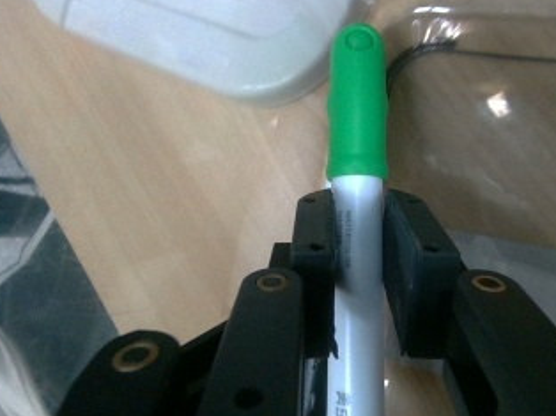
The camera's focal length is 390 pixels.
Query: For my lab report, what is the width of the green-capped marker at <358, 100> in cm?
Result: 1.6
